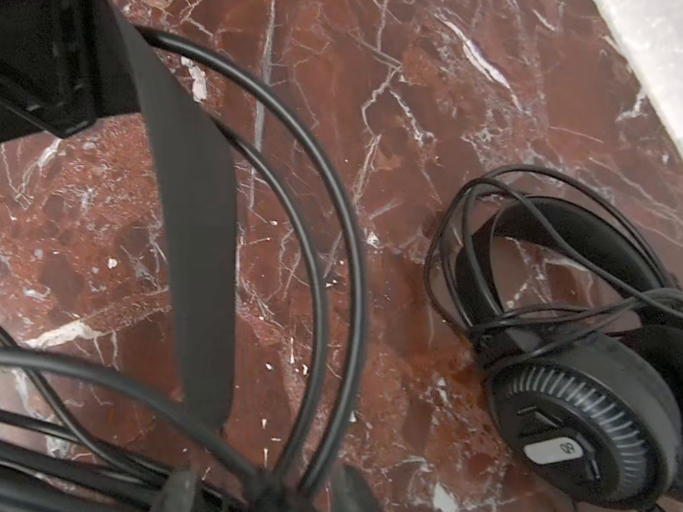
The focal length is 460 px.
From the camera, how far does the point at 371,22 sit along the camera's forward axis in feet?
1.449

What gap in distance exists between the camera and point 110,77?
0.142 m

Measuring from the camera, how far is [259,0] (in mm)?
402

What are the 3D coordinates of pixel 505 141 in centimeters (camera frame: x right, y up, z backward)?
(14.6, 10.0, -45.3)

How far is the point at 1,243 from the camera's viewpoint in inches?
10.59

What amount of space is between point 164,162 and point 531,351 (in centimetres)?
25.5

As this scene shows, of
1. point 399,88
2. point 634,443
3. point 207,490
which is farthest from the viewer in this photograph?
point 399,88

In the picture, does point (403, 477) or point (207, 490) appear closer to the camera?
point (207, 490)

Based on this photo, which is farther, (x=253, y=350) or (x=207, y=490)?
(x=253, y=350)

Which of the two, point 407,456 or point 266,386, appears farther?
point 407,456

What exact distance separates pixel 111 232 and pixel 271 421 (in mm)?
162

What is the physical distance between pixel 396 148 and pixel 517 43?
0.663ft

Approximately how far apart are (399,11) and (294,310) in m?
0.306

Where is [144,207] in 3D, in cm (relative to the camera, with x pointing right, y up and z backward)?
(-14.3, 3.2, -31.1)

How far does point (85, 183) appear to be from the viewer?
0.982 ft

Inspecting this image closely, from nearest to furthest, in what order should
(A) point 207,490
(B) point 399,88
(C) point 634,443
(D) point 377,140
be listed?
(A) point 207,490
(C) point 634,443
(D) point 377,140
(B) point 399,88

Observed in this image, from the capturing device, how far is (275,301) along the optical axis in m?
0.328

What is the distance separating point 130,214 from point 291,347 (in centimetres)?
14.4

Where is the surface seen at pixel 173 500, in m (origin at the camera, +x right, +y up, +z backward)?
(-0.030, -0.040, -0.079)

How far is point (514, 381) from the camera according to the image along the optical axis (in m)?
0.314

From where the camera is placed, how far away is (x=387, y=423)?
1.095ft

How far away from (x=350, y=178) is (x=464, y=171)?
11.0cm

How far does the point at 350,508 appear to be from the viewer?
0.083 m
